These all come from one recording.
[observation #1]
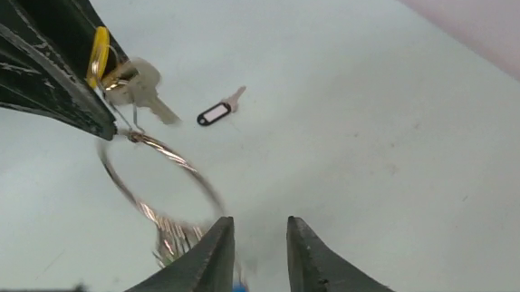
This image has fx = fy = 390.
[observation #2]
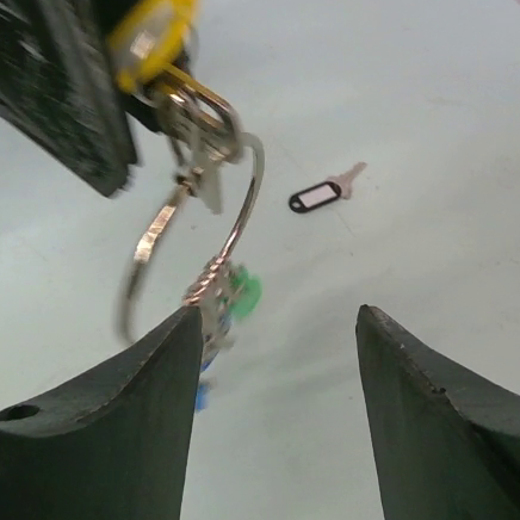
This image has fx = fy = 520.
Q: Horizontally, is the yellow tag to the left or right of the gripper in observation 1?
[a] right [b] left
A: b
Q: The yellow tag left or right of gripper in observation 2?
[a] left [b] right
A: a
